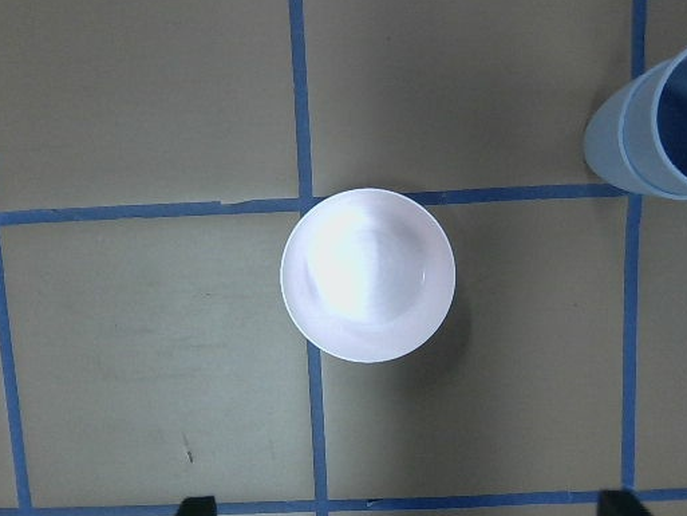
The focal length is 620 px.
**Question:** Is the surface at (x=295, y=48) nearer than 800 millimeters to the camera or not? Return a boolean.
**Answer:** true

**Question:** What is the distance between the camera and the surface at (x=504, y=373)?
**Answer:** 468 millimeters

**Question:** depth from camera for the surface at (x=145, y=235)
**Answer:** 469 millimeters

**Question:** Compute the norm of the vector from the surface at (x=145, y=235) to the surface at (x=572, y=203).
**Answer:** 317 millimeters

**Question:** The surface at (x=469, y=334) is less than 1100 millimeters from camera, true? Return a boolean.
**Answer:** true

